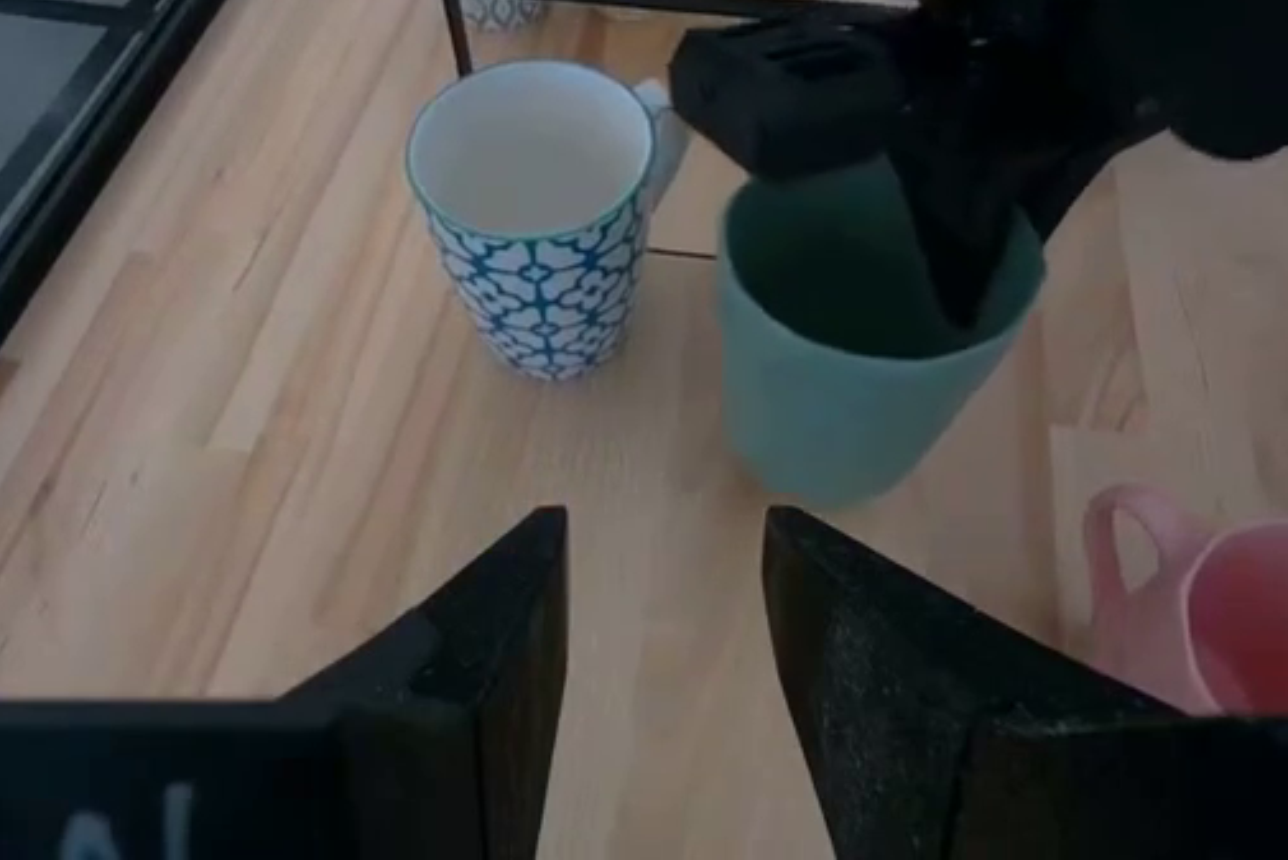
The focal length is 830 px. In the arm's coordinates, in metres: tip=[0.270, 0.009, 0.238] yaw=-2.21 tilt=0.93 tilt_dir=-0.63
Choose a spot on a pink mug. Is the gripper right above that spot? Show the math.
Pink mug: pixel (1266, 629)
Where the gripper would land: (647, 810)
Gap right in the image: about 0.229 m
Gap up in the image: about 0.053 m
Image right, in the arm's axes = (cos(yaw), sin(yaw)) = (cos(-2.21), sin(-2.21)) = (-0.597, -0.803)
Image up, in the arm's axes = (-sin(yaw), cos(yaw)) = (0.803, -0.597)
Move = gap right * image right + gap up * image up = 0.229 * (-0.597, -0.803) + 0.053 * (0.803, -0.597) = (-0.094, -0.216) m
Goal = tip + move = (0.270, 0.009) + (-0.094, -0.216) = (0.176, -0.207) m
Distance to move = sqrt((-0.094)^2 + (-0.216)^2) = 0.236 m
Lined up (within 0.02 m)? 0.236 >= 0.02, so no
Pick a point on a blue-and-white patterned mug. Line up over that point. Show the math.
Blue-and-white patterned mug: pixel (544, 146)
Where the gripper would land: (647, 810)
Gap right in the image: about -0.033 m
Gap up in the image: about 0.194 m
Image right, in the arm's axes = (cos(yaw), sin(yaw)) = (cos(-2.21), sin(-2.21)) = (-0.597, -0.803)
Image up, in the arm's axes = (-sin(yaw), cos(yaw)) = (0.803, -0.597)
Move = gap right * image right + gap up * image up = -0.033 * (-0.597, -0.803) + 0.194 * (0.803, -0.597) = (0.175, -0.089) m
Goal = tip + move = (0.270, 0.009) + (0.175, -0.089) = (0.445, -0.080) m
Distance to move = sqrt(0.175^2 + (-0.089)^2) = 0.196 m
Already lined up (within 0.02 m)? 0.196 >= 0.02, so no
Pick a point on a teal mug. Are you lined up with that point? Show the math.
Teal mug: pixel (858, 371)
Where the gripper would land: (647, 810)
Gap right in the image: about 0.054 m
Gap up in the image: about 0.081 m
Image right, in the arm's axes = (cos(yaw), sin(yaw)) = (cos(-2.21), sin(-2.21)) = (-0.597, -0.803)
Image up, in the arm's axes = (-sin(yaw), cos(yaw)) = (0.803, -0.597)
Move = gap right * image right + gap up * image up = 0.054 * (-0.597, -0.803) + 0.081 * (0.803, -0.597) = (0.033, -0.092) m
Goal = tip + move = (0.270, 0.009) + (0.033, -0.092) = (0.303, -0.083) m
Distance to move = sqrt(0.033^2 + (-0.092)^2) = 0.098 m
Lined up (within 0.02 m)? 0.098 >= 0.02, so no
